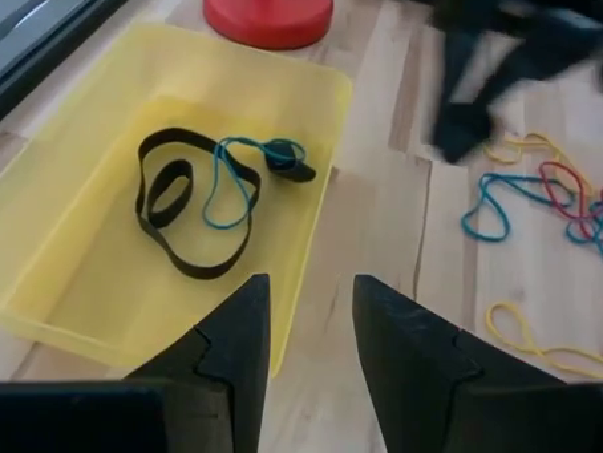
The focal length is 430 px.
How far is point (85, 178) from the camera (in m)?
0.332
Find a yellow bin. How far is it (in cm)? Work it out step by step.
Position in the image: (48, 261)
Endpoints: (13, 162), (309, 239)
Size in pixels = sqrt((309 - 13)^2 + (239 - 162)^2) = 306 px
Real size ≈ 20.2 cm
Depth = focal length * real size / size in pixels = 430 * 20.2 / 306 = 28.4 cm
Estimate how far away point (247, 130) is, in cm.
38.3
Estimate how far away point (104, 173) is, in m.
0.338
